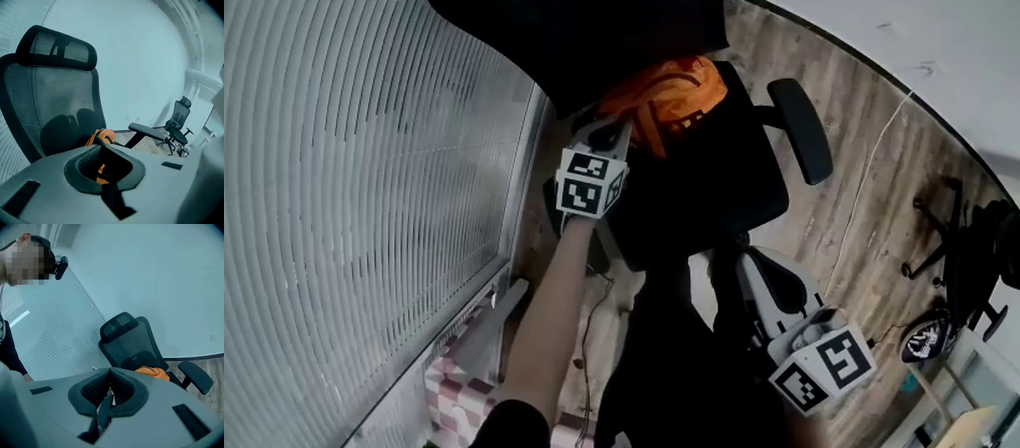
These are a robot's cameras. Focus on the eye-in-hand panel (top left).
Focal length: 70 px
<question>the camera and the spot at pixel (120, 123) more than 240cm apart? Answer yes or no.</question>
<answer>no</answer>
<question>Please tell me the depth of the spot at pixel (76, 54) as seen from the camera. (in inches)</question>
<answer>8.8in</answer>
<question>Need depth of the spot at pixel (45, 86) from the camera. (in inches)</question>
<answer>6.2in</answer>
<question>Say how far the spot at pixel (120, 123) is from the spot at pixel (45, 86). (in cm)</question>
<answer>108.8cm</answer>
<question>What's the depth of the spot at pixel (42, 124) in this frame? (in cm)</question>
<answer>15.0cm</answer>
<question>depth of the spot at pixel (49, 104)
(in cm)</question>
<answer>17.3cm</answer>
